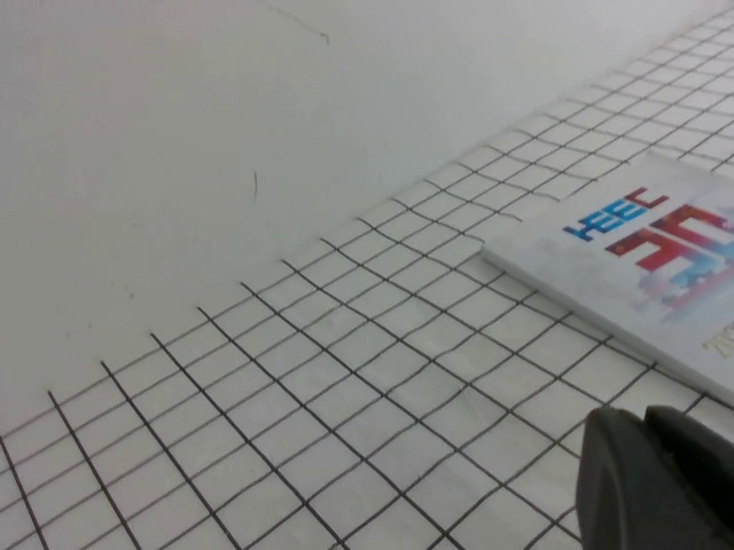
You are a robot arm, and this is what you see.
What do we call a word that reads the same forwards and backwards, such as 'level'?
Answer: It is called a palindrome.
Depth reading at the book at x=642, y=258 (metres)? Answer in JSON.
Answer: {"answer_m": 0.563}
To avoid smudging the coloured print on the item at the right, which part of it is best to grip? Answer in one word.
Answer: Edges
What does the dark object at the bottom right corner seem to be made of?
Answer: It seems to be made of dark rubber or plastic.
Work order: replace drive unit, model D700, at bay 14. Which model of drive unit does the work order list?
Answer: The work order lists model D700.
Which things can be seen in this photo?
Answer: There is a flat white book-like slab with red and blue print, a white surface with a black grid, a plain pale wall and a dark gripper tip.
